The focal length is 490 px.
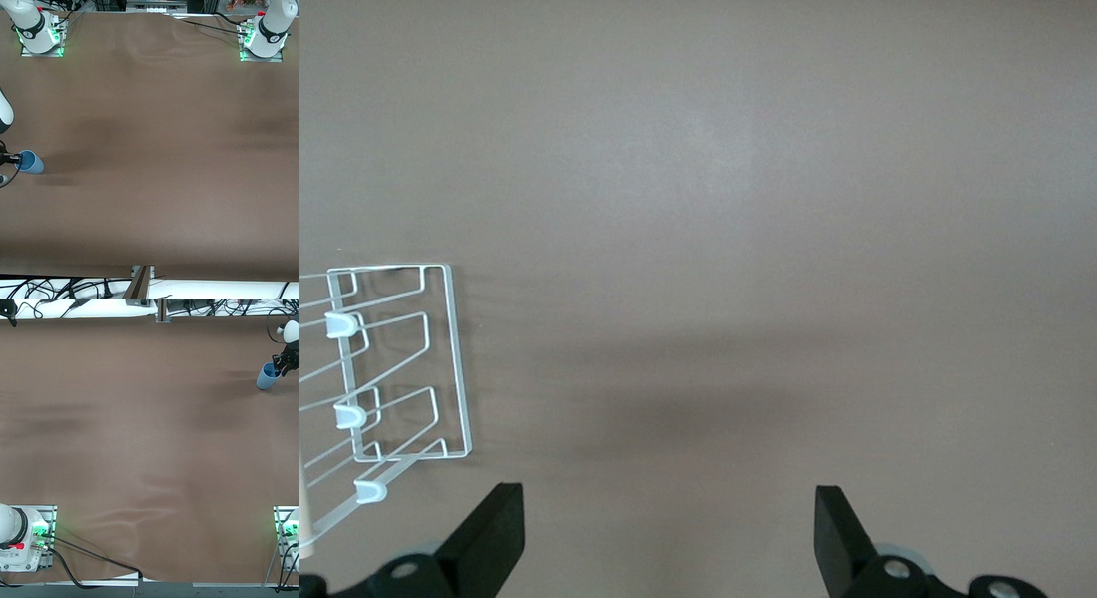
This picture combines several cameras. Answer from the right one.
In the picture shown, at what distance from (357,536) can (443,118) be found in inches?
20.27

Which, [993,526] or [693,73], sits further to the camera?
[993,526]

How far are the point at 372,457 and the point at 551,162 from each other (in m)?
0.41

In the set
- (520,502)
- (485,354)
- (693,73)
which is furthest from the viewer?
(485,354)

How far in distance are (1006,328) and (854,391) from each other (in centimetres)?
18.9

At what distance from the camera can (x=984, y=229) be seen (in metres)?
0.55

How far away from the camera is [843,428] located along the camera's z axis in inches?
22.83

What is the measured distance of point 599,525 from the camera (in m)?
0.60

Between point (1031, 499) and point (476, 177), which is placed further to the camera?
point (1031, 499)

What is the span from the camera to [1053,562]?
1.989 ft

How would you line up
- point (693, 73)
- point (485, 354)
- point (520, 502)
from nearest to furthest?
point (520, 502)
point (693, 73)
point (485, 354)

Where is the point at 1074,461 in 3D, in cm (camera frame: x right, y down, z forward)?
(46.0, 19.8, 58.7)

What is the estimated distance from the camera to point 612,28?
20.39 inches

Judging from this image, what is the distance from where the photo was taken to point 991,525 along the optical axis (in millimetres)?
598

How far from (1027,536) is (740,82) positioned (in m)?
0.65

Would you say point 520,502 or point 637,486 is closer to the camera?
point 520,502

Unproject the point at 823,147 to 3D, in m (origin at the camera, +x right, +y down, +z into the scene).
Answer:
(0.136, -0.165, 0.534)

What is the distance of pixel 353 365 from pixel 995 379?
29.59 inches

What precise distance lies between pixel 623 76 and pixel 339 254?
0.37 metres

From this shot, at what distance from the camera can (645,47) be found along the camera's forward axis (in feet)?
1.71

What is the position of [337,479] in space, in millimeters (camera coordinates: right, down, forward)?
(-435, 219, 589)

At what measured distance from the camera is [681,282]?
1.823 feet

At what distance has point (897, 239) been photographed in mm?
548
